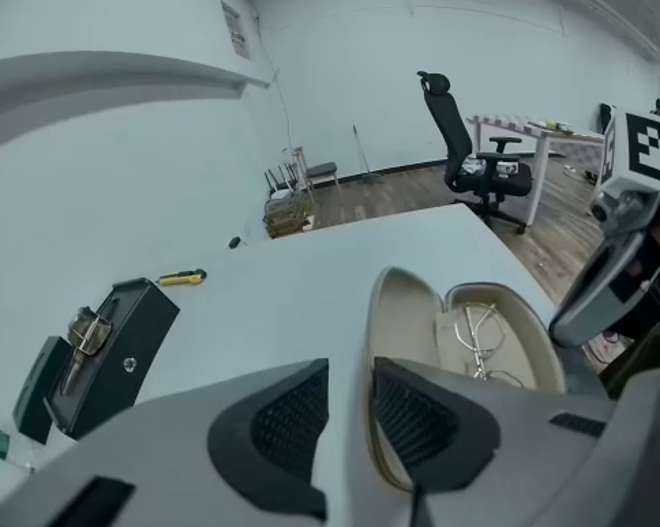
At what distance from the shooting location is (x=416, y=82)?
1798 mm

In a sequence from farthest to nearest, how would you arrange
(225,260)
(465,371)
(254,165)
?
1. (254,165)
2. (225,260)
3. (465,371)

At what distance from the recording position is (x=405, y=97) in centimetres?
193.5

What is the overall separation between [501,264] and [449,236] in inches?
3.45

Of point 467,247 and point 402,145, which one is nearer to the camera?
point 467,247

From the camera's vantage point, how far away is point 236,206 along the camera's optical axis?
138.3cm

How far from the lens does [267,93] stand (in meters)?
1.863

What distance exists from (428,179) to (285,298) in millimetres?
2553

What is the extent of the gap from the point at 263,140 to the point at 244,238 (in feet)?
3.934

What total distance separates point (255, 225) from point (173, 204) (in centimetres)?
81.1

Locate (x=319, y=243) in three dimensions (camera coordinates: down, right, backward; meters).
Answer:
(-0.035, -0.018, -0.350)

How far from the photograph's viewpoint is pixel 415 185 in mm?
2152

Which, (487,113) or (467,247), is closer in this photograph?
(467,247)

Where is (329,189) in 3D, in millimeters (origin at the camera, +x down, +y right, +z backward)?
(-986, -19, -2634)

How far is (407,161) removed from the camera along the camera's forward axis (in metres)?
2.463

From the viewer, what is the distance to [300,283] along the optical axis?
11.28 inches

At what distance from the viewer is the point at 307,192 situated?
2077 mm

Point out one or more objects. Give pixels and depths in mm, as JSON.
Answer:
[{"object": "lid", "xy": [400, 323], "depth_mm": 137}]
